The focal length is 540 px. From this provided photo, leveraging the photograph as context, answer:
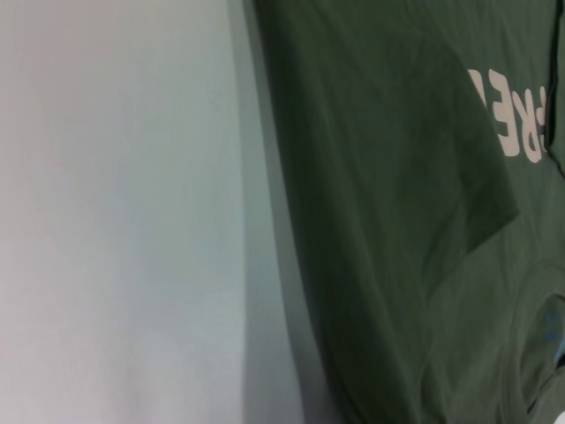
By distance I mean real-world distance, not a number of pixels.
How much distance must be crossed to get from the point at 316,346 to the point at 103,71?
0.372ft

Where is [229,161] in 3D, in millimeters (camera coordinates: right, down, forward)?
(-15, -18, 172)

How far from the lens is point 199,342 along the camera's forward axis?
15.5cm

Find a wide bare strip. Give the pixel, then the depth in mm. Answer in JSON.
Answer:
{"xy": [116, 222], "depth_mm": 142}

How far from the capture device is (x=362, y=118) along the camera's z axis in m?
0.220

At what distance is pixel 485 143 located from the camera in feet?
0.842

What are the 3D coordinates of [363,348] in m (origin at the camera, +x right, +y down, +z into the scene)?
(0.031, 0.047, 0.191)

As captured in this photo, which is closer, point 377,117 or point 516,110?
point 377,117

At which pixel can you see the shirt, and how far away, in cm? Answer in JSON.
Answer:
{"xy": [397, 222], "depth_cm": 22.7}

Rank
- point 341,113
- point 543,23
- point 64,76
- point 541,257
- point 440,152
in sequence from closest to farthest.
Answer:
point 64,76
point 341,113
point 440,152
point 541,257
point 543,23

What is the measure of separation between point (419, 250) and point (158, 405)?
136 millimetres

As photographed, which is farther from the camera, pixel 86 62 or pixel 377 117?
pixel 377 117

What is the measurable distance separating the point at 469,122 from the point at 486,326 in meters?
0.105

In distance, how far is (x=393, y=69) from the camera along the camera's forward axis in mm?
239

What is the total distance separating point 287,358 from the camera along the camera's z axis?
0.588 ft

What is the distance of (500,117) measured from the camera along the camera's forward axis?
0.333 metres

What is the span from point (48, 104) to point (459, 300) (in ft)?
0.673

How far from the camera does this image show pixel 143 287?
0.475ft

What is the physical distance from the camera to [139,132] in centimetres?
15.0
